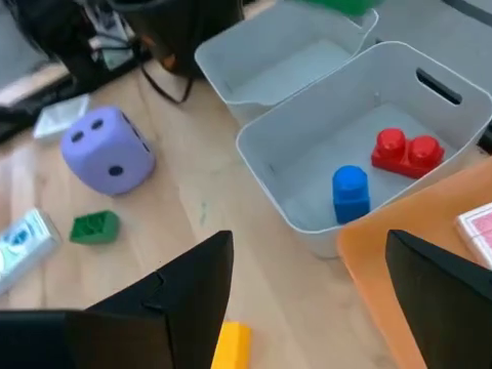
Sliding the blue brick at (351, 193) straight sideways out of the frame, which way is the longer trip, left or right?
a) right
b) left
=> b) left
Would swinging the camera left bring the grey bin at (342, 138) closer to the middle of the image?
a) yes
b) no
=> b) no
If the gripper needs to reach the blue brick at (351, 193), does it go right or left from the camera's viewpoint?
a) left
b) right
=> b) right
